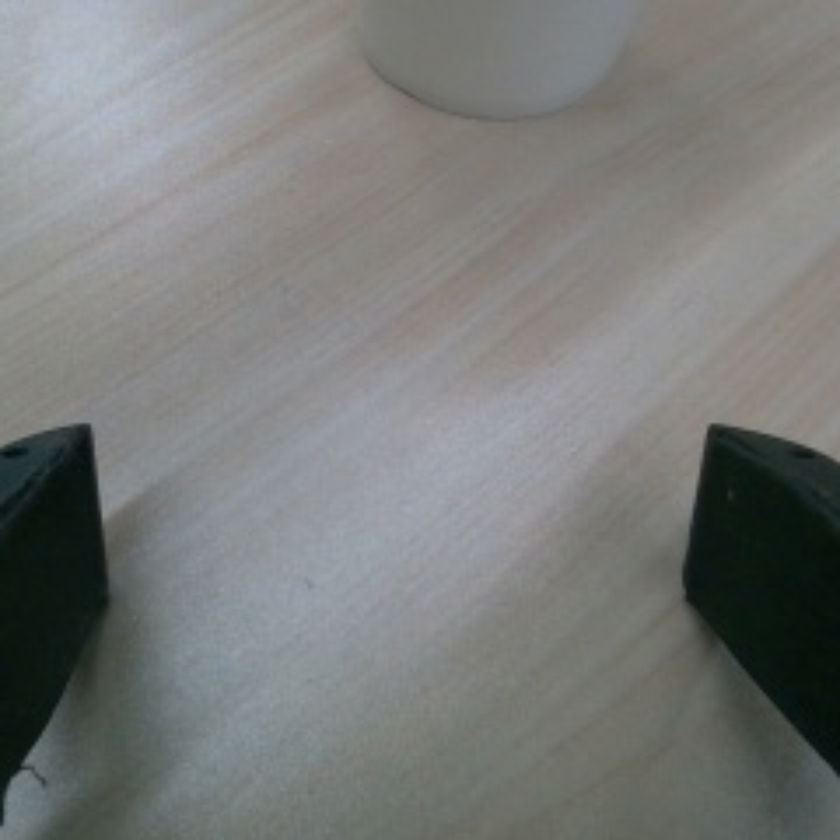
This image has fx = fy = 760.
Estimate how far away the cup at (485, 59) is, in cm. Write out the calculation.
Physical size ≈ 4.9 cm
Endpoints: (369, 59), (614, 59)
Size in pixels = 614 - 369 = 245 px
Distance from the camera = focal length · physical size / size in pixels = 760 · 4.9 / 245 = 15.2 cm
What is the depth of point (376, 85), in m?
0.157
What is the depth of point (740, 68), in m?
0.161
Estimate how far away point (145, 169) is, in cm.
14.5
